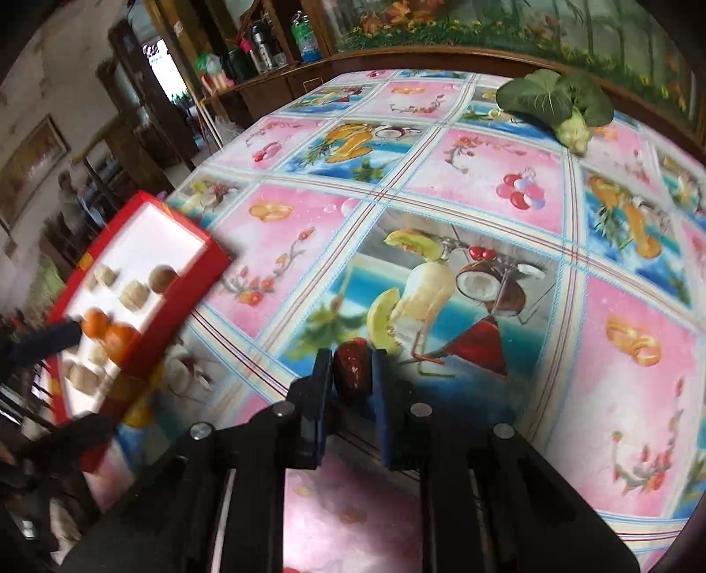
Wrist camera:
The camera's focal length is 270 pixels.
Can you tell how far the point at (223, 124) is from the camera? 149.9 cm
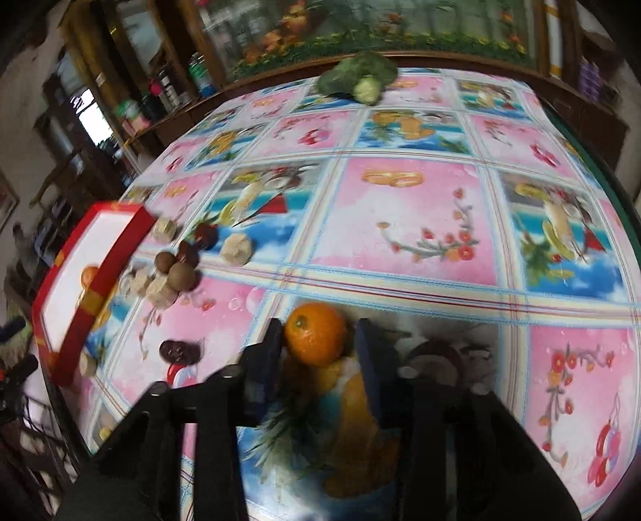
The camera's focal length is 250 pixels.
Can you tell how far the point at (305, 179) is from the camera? 22.5 cm
